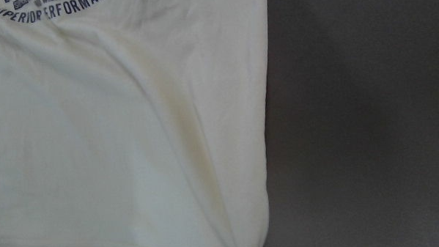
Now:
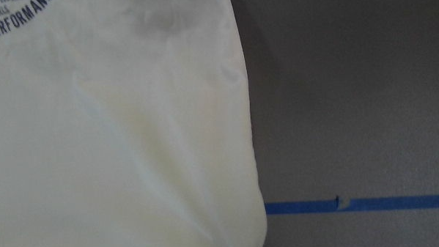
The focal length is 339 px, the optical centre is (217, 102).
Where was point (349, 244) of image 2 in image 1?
out of view
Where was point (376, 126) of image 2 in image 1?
out of view
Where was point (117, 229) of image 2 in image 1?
out of view
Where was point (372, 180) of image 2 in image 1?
out of view
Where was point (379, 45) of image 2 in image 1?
out of view
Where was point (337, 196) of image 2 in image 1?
out of view
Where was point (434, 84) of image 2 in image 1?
out of view
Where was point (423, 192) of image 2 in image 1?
out of view
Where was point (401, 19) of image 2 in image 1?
out of view
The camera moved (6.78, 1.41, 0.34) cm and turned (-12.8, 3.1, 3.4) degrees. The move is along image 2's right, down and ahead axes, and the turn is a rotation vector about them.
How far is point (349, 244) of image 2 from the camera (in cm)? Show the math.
Match in image 1: out of view, so can't triangulate
Estimated depth ≈ 25.7 cm
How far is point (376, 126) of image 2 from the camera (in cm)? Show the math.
Match in image 1: out of view, so can't triangulate
Estimated depth ≈ 22.6 cm
